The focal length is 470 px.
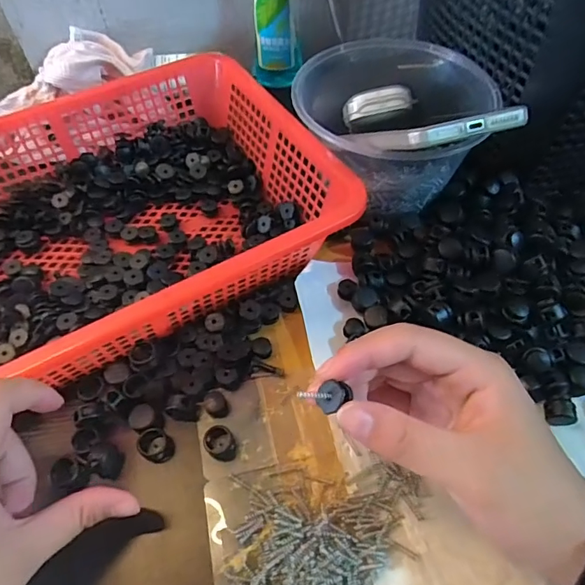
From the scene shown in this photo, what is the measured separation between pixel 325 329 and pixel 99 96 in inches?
10.21

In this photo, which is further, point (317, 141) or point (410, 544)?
point (317, 141)

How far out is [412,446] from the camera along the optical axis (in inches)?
7.23

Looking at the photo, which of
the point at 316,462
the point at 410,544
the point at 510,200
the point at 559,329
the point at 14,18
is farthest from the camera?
the point at 14,18

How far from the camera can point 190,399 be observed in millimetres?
283

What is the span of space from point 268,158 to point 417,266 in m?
0.143

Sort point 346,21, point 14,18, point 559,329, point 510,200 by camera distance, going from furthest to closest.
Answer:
point 346,21 → point 14,18 → point 510,200 → point 559,329

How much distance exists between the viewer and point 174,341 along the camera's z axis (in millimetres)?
307

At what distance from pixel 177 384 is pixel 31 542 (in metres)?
0.109

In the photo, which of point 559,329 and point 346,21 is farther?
point 346,21

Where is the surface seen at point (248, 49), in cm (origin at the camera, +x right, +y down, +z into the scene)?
(-4.5, -25.0, 47.9)

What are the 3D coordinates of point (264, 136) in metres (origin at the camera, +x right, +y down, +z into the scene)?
(-0.022, -0.123, 0.365)

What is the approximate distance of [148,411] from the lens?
28.2 centimetres

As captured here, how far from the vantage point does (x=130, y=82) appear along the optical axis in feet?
1.240

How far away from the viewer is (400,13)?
0.492 meters

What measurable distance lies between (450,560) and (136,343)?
219mm

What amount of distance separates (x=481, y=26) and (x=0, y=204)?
0.390 metres

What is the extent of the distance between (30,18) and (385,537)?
0.510m

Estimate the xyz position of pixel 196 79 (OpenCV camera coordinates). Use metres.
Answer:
(-0.081, -0.181, 0.395)

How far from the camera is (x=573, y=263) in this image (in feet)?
1.018

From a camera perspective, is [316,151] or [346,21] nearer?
[316,151]

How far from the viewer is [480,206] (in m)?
0.346

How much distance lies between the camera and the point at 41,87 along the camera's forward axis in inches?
15.34
